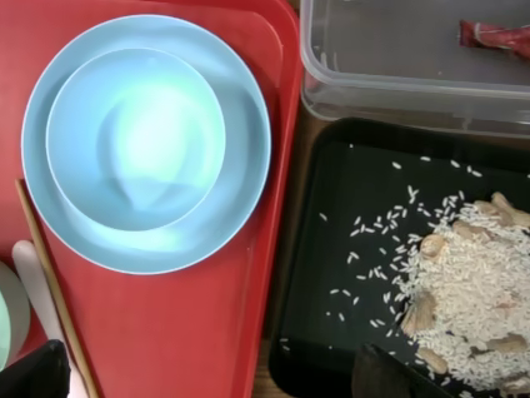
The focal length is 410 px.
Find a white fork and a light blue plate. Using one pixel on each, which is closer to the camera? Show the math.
White fork: pixel (39, 288), depth ~ 32.3 cm
Light blue plate: pixel (244, 202), depth ~ 28.8 cm
Comparison: 28.8 < 32.3
Closer: light blue plate
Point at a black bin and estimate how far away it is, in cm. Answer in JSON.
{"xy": [339, 238], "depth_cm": 29.6}
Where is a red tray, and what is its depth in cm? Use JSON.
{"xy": [188, 314], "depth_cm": 31.4}
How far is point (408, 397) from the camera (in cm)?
6.9
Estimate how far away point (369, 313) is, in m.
0.295
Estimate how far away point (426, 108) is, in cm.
27.1
